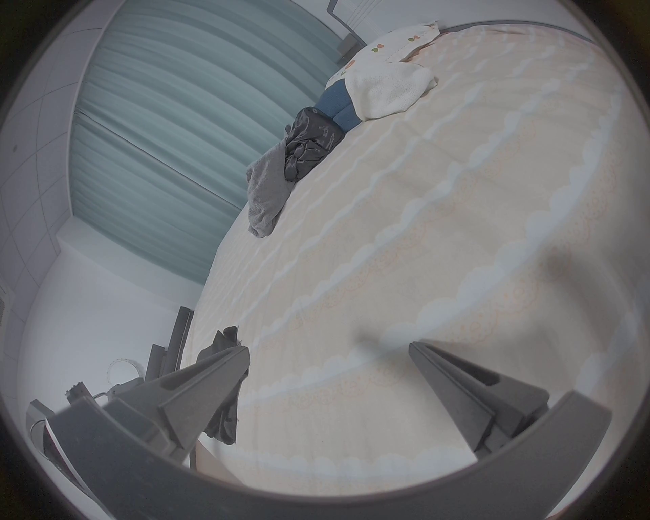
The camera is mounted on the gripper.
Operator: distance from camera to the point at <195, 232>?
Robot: around 69.2 inches
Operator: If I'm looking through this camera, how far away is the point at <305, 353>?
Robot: around 6.1 inches
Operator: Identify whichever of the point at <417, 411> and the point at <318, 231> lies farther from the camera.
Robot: the point at <318, 231>
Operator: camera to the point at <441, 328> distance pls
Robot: around 3.3 inches
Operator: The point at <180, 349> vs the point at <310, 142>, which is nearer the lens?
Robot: the point at <310, 142>
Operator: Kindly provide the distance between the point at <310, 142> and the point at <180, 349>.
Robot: around 107.4 inches
